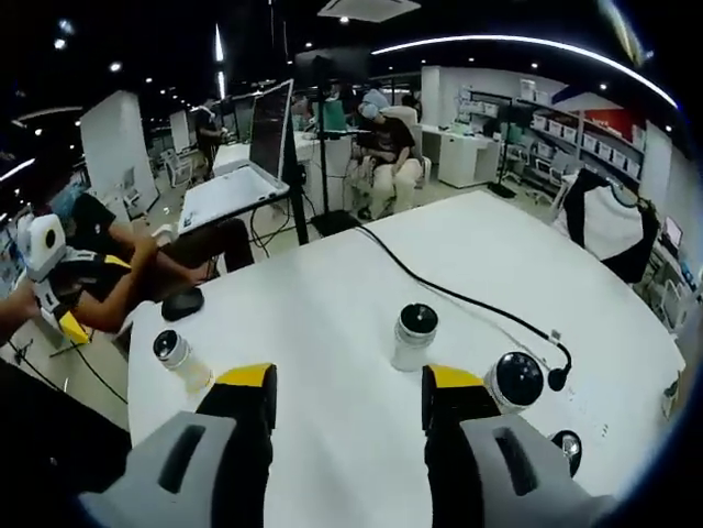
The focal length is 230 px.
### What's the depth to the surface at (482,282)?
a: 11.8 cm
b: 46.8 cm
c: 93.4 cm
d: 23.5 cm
b: 46.8 cm

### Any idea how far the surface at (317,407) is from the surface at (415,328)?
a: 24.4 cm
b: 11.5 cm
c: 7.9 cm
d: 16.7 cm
d: 16.7 cm

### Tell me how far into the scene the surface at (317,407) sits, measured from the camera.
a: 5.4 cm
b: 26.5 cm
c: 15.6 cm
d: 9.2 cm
b: 26.5 cm

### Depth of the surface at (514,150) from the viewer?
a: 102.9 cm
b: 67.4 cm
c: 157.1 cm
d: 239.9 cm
d: 239.9 cm

